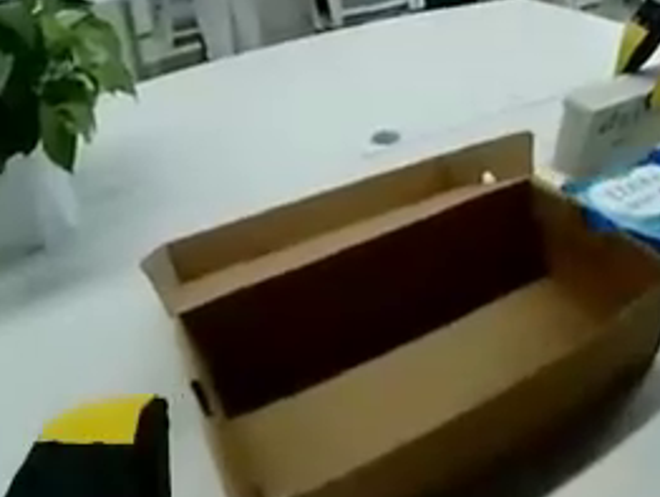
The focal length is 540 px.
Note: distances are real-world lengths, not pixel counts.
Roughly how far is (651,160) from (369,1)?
8.360 feet

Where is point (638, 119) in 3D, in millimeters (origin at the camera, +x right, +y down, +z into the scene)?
(213, -87, 319)

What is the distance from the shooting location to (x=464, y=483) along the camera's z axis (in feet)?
0.947

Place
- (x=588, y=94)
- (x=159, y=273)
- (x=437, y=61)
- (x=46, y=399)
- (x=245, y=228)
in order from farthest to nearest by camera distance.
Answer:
(x=437, y=61)
(x=245, y=228)
(x=46, y=399)
(x=159, y=273)
(x=588, y=94)

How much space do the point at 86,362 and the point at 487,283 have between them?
36.2cm

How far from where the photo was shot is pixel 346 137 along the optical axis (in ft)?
2.313

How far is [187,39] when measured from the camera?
2959 mm

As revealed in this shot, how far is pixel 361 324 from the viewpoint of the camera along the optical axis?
394 mm

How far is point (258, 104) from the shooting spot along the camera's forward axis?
0.858 meters

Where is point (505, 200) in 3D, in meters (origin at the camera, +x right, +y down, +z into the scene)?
(0.135, -0.036, 0.395)

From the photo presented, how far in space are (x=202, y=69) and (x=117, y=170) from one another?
1.388 feet

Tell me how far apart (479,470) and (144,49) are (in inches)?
132.86

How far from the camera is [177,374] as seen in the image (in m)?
0.421

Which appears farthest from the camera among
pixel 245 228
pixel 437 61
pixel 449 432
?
pixel 437 61

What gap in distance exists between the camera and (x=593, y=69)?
0.780 meters

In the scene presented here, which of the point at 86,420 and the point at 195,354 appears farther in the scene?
the point at 195,354

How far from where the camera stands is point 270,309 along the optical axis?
1.188 ft

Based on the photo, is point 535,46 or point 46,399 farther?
point 535,46

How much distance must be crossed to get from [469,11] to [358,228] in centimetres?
90.0

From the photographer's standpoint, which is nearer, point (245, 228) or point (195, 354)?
point (195, 354)

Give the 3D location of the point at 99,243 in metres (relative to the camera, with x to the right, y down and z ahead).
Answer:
(-0.277, 0.003, 0.596)

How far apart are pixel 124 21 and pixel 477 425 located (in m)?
3.247

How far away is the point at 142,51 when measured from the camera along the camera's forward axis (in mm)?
3098
